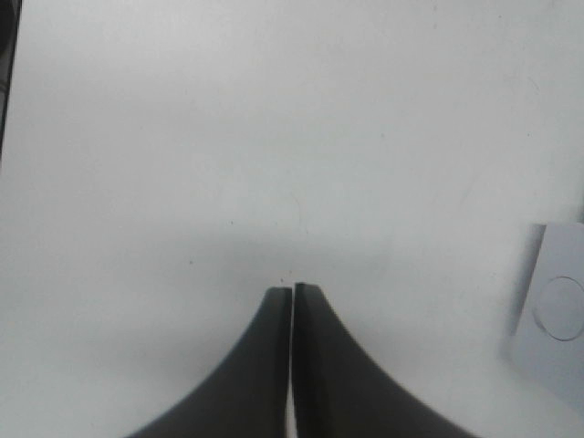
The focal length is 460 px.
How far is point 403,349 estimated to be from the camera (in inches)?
11.44

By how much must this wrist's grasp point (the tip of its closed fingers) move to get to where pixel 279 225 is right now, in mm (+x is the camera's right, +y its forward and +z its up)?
(-8, 142, 17)

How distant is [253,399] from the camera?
69 millimetres

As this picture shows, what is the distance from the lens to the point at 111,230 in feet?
0.808

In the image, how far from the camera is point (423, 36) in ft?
0.853

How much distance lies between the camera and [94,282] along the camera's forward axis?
0.249 metres

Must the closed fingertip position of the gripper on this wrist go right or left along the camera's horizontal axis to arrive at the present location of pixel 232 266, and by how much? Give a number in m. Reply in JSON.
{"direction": "left", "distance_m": 0.035}

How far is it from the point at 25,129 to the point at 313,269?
0.557 feet

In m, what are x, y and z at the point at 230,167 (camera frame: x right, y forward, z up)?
(-0.034, 0.252, 0.019)

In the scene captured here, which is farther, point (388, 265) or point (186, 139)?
point (388, 265)

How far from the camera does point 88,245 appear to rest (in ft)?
0.804

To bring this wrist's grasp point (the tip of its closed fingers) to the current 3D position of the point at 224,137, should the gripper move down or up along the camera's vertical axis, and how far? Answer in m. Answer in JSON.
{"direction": "up", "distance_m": 0.066}

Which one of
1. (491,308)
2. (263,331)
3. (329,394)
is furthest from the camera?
(491,308)

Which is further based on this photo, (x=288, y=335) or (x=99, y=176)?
(x=99, y=176)

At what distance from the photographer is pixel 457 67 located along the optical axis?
266 millimetres

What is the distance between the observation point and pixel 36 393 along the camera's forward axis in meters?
0.252

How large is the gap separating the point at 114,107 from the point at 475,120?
0.670 ft

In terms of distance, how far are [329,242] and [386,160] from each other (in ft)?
0.192

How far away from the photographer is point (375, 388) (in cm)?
7.2

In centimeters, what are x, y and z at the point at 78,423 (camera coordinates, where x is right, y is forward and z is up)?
(-12.1, 26.0, -12.5)

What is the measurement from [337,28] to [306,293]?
0.183 metres

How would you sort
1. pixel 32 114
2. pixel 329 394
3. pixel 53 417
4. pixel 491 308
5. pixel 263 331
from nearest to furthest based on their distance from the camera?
pixel 329 394, pixel 263 331, pixel 32 114, pixel 53 417, pixel 491 308

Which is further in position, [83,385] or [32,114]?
[83,385]

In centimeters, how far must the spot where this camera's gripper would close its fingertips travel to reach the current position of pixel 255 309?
15.3

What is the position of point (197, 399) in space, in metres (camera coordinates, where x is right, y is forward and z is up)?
(-0.014, 0.069, -0.030)

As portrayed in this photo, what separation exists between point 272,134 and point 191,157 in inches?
1.81

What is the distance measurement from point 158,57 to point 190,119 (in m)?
0.035
